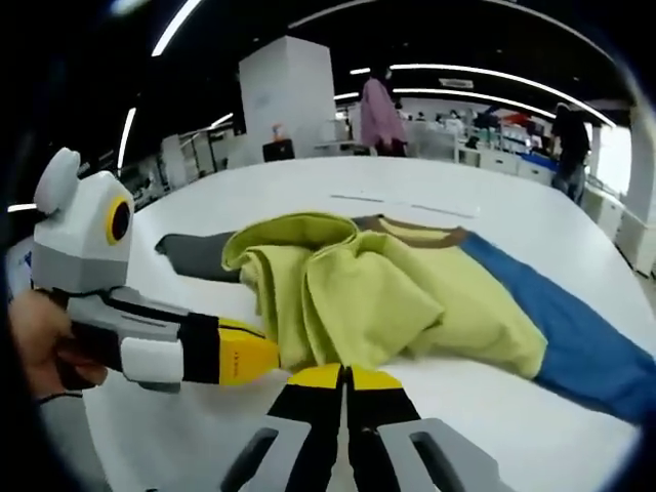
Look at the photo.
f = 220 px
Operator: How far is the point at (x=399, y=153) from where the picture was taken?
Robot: 155 cm.
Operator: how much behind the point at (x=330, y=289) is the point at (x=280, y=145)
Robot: 215 cm.
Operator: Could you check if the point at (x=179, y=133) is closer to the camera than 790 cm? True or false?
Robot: True.
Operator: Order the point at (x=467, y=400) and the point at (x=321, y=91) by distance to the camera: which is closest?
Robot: The point at (x=467, y=400).
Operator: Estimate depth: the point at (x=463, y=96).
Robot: 364 cm.
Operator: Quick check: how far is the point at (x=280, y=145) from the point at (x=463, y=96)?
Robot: 503 cm.
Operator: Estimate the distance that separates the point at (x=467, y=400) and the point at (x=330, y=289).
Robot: 11 cm.
